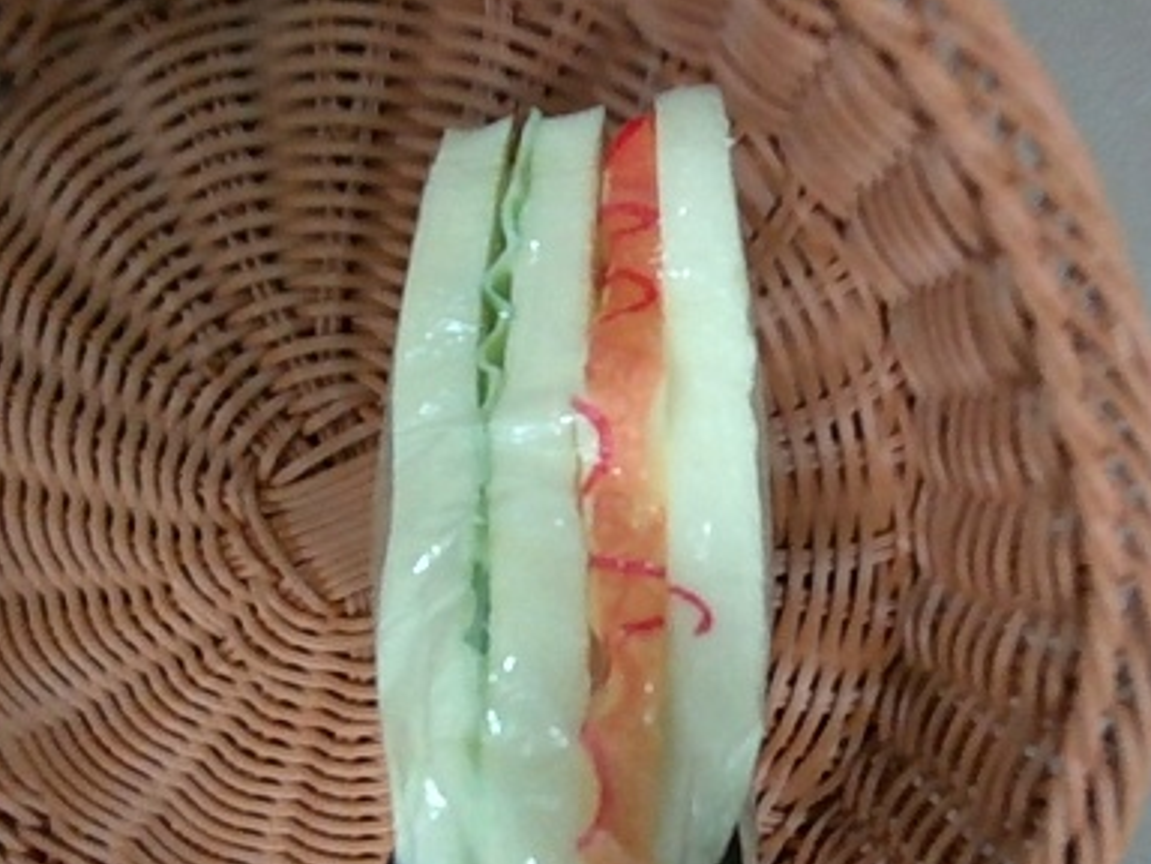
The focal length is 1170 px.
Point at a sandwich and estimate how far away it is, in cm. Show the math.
Position in the image: (571, 565)
Edges: (379, 595), (768, 595)
Size in the image = 768 − 379 = 389 px
Real size ≈ 4.7 cm
Depth = focal length × real size / size in the image = 1170 × 4.7 / 389 = 14.1 cm
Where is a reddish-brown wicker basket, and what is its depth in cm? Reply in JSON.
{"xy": [127, 262], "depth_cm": 22.7}
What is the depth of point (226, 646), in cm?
24.3
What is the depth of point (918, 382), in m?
0.215
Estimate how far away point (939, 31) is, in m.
0.166
